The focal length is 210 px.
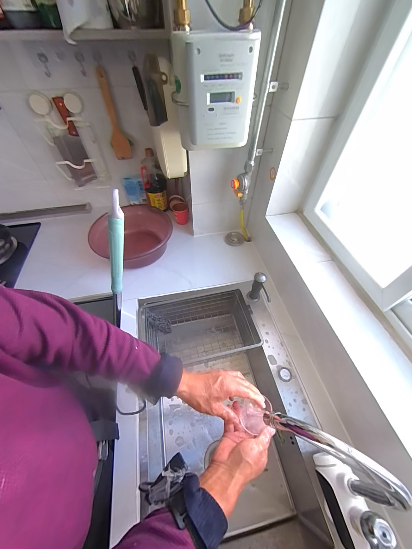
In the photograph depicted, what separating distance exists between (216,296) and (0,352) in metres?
0.61

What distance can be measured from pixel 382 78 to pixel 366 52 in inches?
3.12

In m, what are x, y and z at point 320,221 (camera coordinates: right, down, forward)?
(0.388, -0.179, 0.705)

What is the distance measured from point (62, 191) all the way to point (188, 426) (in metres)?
1.18

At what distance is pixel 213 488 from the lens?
323mm

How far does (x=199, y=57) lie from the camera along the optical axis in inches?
15.14

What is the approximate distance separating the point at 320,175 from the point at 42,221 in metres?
1.27

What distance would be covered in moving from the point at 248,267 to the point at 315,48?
68.7 cm

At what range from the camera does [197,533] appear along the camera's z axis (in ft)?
0.92

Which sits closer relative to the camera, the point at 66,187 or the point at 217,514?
the point at 217,514

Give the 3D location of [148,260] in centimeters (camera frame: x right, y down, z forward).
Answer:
(-22.9, -5.7, 83.1)

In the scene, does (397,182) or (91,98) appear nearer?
(397,182)

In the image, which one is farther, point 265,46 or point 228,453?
point 265,46

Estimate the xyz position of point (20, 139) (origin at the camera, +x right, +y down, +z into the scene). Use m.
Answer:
(-0.767, -0.559, 0.862)

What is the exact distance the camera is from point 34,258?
1070 millimetres

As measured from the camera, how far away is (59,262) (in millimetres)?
1106

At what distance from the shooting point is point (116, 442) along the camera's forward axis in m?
0.50

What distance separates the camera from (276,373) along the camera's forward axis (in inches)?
23.97

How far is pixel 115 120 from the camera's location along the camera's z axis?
86.7 cm

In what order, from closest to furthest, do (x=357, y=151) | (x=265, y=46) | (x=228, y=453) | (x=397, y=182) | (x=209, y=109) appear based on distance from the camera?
(x=228, y=453) → (x=209, y=109) → (x=265, y=46) → (x=357, y=151) → (x=397, y=182)

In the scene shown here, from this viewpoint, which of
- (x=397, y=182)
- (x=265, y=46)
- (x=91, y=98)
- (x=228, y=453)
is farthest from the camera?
(x=91, y=98)

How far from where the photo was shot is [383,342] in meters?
0.51

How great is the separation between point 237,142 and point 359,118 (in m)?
0.33
